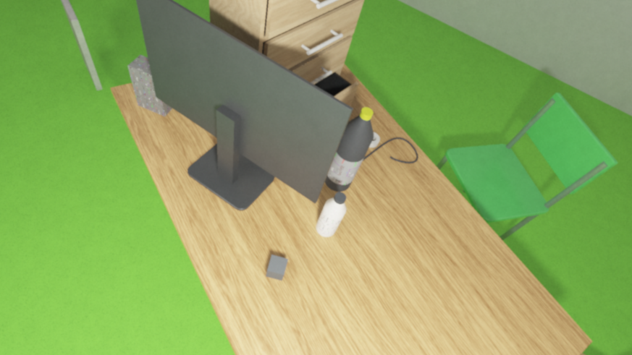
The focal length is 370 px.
Work out how far the bottle at (x=331, y=215) is from the cube at (x=276, y=267). Answer: roughly 7.6 inches
I wonder if the cube at (x=276, y=267) is further away from the camera than the spot at (x=241, y=44). Answer: Yes.
I need to know: is the bottle at (x=331, y=215) nearer the camera than the spot at (x=355, y=87) is? Answer: Yes.
How far off is the spot at (x=308, y=332) from the spot at (x=241, y=44)? Answer: The distance is about 26.7 inches.
I need to know if the spot at (x=308, y=332) is closer than 20 inches to the camera. Answer: No.
Identify the one closer to the camera: the spot at (x=159, y=217) or the spot at (x=178, y=123). Answer: The spot at (x=178, y=123) is closer.
